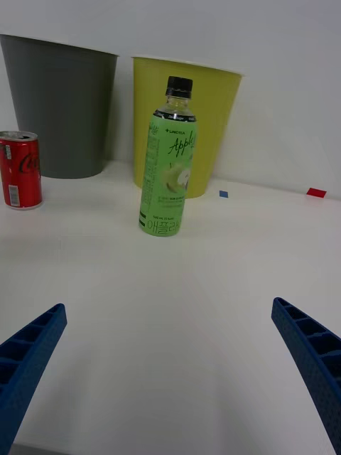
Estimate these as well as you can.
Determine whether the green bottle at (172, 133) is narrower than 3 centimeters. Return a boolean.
false
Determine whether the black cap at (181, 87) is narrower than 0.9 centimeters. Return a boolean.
false
